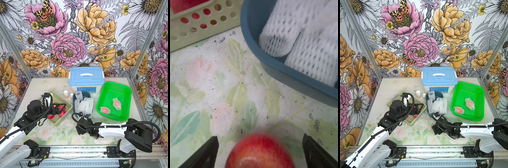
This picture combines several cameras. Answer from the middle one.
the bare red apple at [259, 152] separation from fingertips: 16 mm
